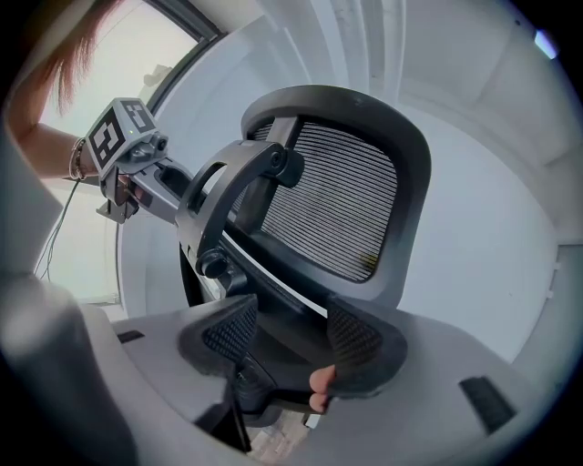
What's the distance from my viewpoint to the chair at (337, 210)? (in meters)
0.111m, roughly.

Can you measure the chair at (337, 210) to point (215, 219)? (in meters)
roughly 0.095m

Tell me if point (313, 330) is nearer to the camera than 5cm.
no

